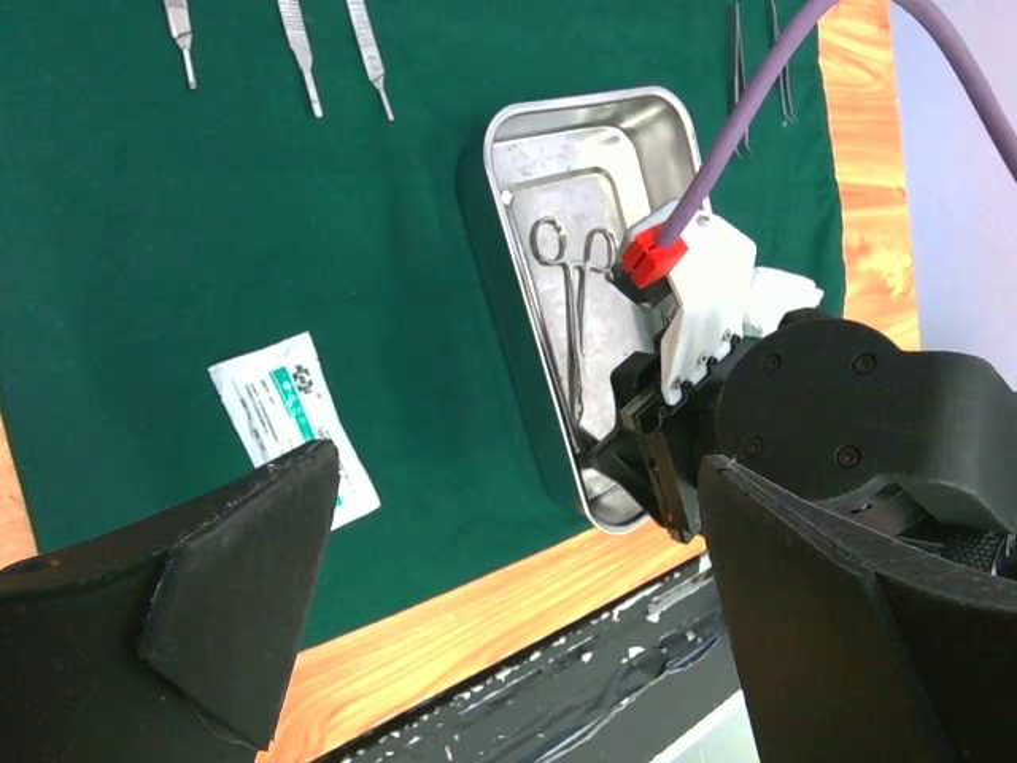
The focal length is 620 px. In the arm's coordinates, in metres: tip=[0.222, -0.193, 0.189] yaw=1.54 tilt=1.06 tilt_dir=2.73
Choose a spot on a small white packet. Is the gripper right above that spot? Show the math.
Small white packet: pixel (274, 390)
Going straight down, the gripper lands at: (309, 443)
Gap right in the image ≈ -0.018 m
Gap up in the image ≈ 0.023 m
Image right, in the arm's axes = (cos(yaw), sin(yaw)) = (cos(1.54), sin(1.54)) = (0.031, 1.000)
Image up, in the arm's axes = (-sin(yaw), cos(yaw)) = (-1.000, 0.031)
Move = gap right * image right + gap up * image up = -0.018 * (0.031, 1.000) + 0.023 * (-1.000, 0.031) = (-0.024, -0.017) m
New position = tip + move = (0.222, -0.193) + (-0.024, -0.017) = (0.198, -0.210) m
Length of the move = sqrt((-0.024)^2 + (-0.017)^2) = 0.029 m
Lined up (within 0.02 m)? 0.029 >= 0.02, so no
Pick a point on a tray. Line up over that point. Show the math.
Tray: pixel (598, 159)
Going straight down, the gripper lands at: (309, 443)
Gap right in the image ≈ 0.171 m
Gap up in the image ≈ 0.183 m
Image right, in the arm's axes = (cos(yaw), sin(yaw)) = (cos(1.54), sin(1.54)) = (0.031, 1.000)
Image up, in the arm's axes = (-sin(yaw), cos(yaw)) = (-1.000, 0.031)
Move = gap right * image right + gap up * image up = 0.171 * (0.031, 1.000) + 0.183 * (-1.000, 0.031) = (-0.178, 0.177) m
New position = tip + move = (0.222, -0.193) + (-0.178, 0.177) = (0.044, -0.016) m
Length of the move = sqrt((-0.178)^2 + 0.177^2) = 0.251 m
Lined up before the move (within 0.02 m)? 0.251 >= 0.02, so no
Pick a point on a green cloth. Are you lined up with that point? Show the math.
Green cloth: pixel (185, 229)
Going straight down, the gripper lands at: (309, 443)
Gap right in the image ≈ -0.059 m
Gap up in the image ≈ 0.090 m
Image right, in the arm's axes = (cos(yaw), sin(yaw)) = (cos(1.54), sin(1.54)) = (0.031, 1.000)
Image up, in the arm's axes = (-sin(yaw), cos(yaw)) = (-1.000, 0.031)
Move = gap right * image right + gap up * image up = -0.059 * (0.031, 1.000) + 0.090 * (-1.000, 0.031) = (-0.092, -0.056) m
New position = tip + move = (0.222, -0.193) + (-0.092, -0.056) = (0.130, -0.249) m
Length of the move = sqrt((-0.092)^2 + (-0.056)^2) = 0.108 m
Lined up (within 0.02 m)? 0.108 >= 0.02, so no
